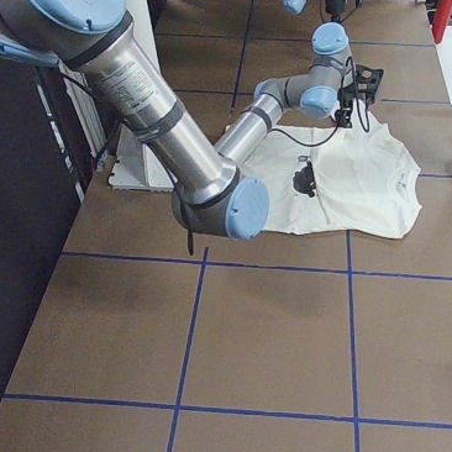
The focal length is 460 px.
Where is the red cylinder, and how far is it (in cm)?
(440, 22), 204.6 cm
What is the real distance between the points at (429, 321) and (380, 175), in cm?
54.5
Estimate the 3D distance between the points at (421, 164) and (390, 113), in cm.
28.1
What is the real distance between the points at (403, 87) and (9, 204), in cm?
143.9
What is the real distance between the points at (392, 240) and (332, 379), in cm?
46.8
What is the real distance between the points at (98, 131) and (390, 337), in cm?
103.7
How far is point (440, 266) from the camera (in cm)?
125.4
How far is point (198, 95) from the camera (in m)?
1.706
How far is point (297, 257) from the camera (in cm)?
126.5
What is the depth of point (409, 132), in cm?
158.1
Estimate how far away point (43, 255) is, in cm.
124.8
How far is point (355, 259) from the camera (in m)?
1.264
